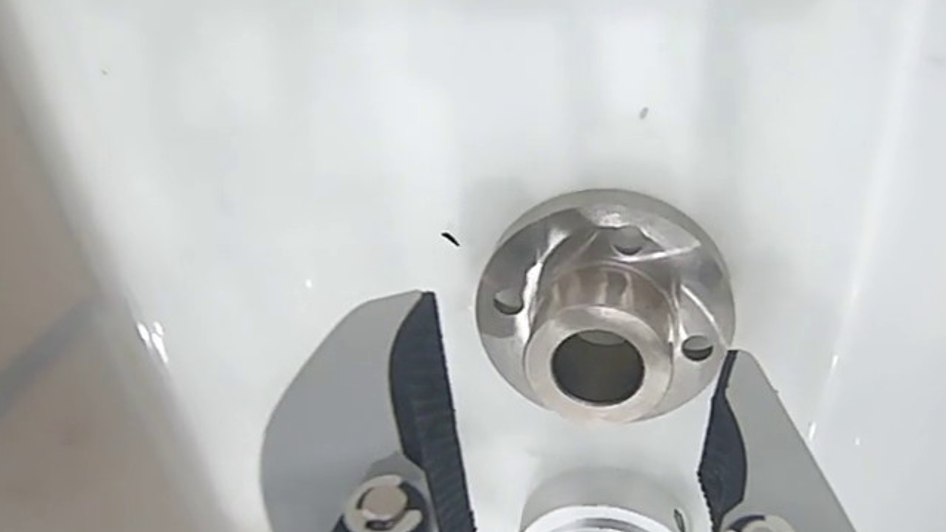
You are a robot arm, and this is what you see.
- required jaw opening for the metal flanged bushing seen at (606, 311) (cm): 5.4
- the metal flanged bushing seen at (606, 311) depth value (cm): 13.5
